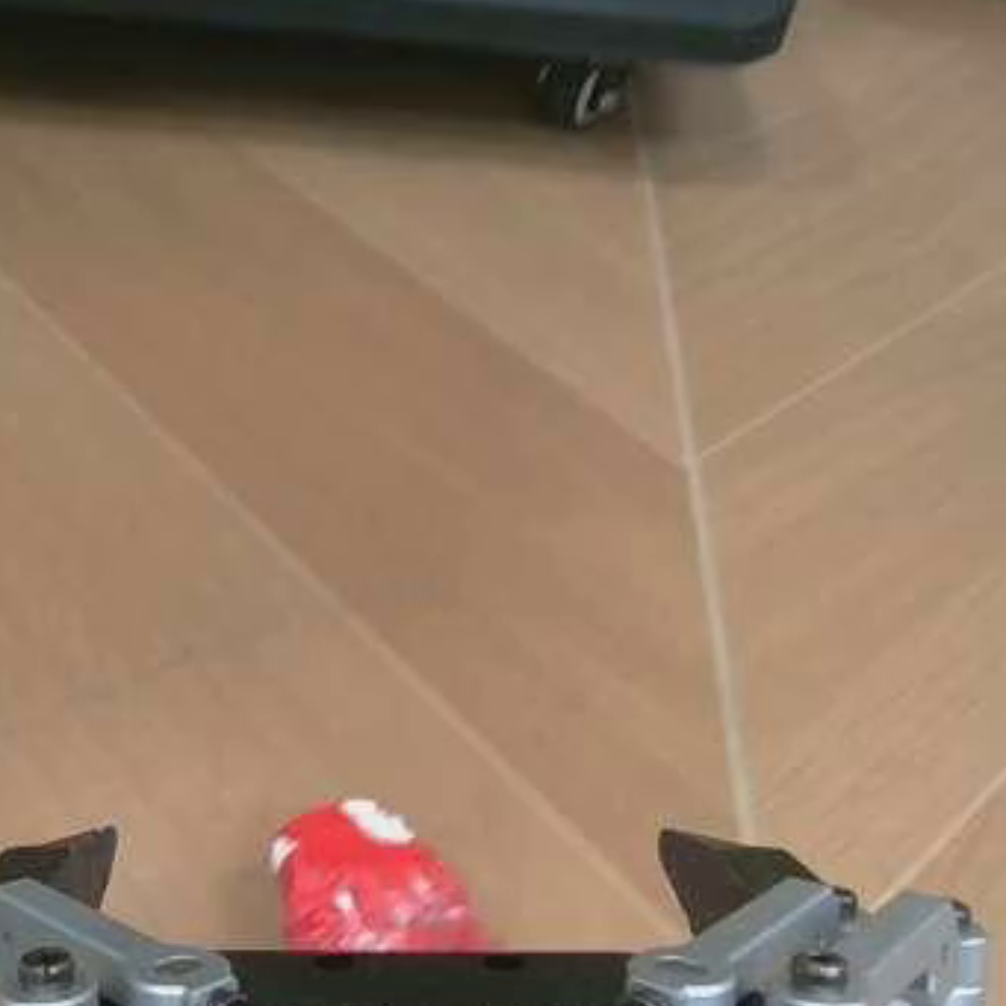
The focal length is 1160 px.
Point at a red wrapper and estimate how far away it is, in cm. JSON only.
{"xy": [364, 883], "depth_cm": 25.5}
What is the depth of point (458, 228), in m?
0.507
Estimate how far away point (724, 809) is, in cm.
32.4
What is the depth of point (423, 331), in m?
0.458
